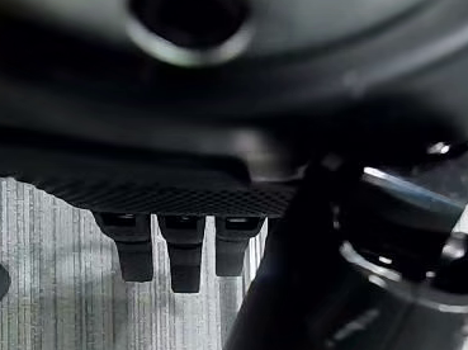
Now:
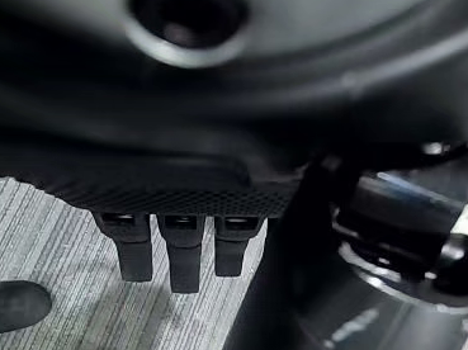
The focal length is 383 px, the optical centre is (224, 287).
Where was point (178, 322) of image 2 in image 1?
hidden
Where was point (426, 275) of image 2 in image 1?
on the gripper
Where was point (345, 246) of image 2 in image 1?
on the gripper
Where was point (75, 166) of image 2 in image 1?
on the gripper
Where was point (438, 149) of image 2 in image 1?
on the gripper
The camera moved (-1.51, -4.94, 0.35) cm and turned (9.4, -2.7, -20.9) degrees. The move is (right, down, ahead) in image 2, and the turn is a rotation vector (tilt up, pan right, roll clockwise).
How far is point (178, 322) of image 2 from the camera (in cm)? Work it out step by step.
Same point in image 1: hidden, so can't triangulate
Depth ≈ 62.3 cm
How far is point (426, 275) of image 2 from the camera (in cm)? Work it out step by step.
Same point in image 1: it moves with the camera, so can't triangulate
Depth ≈ 5.6 cm
